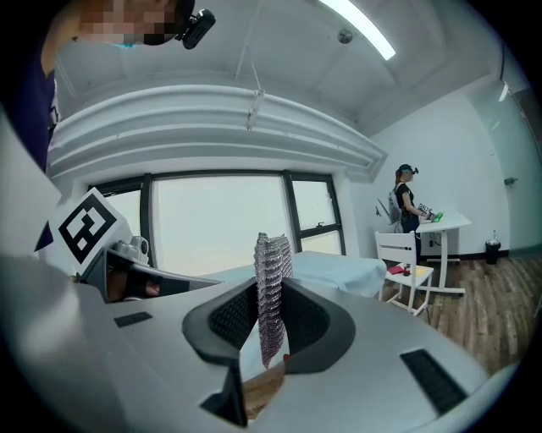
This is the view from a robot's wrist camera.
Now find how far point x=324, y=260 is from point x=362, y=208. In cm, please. 149.4 centimeters
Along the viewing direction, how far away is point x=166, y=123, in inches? 30.4 inches
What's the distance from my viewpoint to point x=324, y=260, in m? 0.853 meters
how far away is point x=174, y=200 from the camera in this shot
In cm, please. 122.5 centimeters
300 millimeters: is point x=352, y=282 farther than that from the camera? yes
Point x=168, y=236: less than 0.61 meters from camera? no
